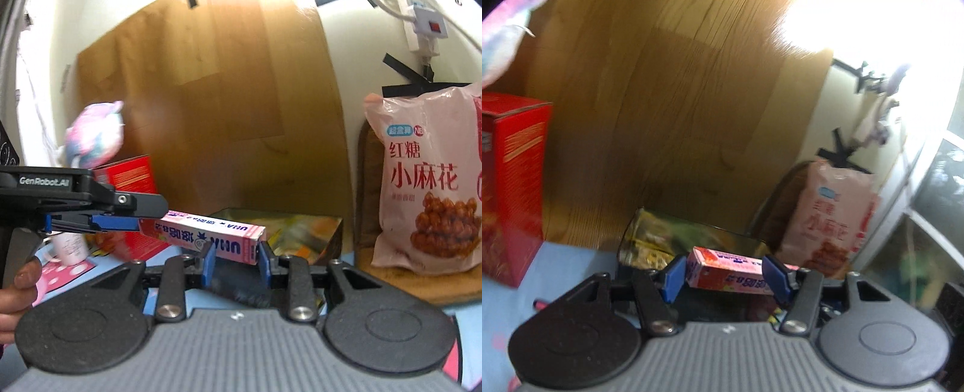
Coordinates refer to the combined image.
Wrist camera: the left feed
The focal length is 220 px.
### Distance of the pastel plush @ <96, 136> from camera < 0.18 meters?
No

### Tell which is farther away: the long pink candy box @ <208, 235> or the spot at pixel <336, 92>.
The spot at pixel <336, 92>

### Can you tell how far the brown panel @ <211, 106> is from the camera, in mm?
Approx. 346 millimeters

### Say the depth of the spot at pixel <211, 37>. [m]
Approx. 0.306 meters

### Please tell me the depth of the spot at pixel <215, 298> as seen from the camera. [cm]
Approx. 27.4 centimeters

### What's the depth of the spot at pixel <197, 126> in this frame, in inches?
Approx. 14.6 inches

